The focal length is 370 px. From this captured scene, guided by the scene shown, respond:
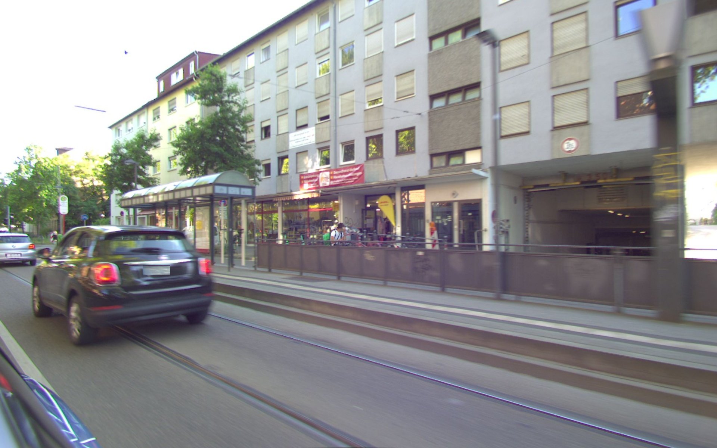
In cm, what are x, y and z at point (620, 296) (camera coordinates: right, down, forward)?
(390, 105, 543)

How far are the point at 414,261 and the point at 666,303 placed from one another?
403 centimetres

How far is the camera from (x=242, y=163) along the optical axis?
2216 centimetres

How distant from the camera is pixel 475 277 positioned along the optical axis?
22.6 feet

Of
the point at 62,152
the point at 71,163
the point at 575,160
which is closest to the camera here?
the point at 575,160

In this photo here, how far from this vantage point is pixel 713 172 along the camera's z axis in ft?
58.4

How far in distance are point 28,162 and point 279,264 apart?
62288 mm

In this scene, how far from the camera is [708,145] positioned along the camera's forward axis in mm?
11997

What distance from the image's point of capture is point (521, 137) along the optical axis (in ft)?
49.3

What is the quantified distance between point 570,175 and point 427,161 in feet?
22.5

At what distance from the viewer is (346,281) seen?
29.9 ft

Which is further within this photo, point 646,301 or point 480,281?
point 480,281

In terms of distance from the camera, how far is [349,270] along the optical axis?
8914 mm

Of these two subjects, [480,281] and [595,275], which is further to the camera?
[480,281]

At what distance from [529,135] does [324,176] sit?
10404mm

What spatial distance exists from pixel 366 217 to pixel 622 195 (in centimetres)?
1561

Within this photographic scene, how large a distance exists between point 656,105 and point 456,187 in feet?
39.6

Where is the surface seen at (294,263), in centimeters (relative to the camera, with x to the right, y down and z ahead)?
(-161, 110, 1025)

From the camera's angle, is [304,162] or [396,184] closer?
[396,184]

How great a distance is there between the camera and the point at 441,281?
7.32 m

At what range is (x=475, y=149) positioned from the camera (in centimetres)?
1636

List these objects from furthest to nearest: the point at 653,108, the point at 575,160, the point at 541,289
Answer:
the point at 575,160, the point at 541,289, the point at 653,108

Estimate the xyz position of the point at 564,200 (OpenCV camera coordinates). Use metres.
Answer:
(13.87, -1.44, 24.46)
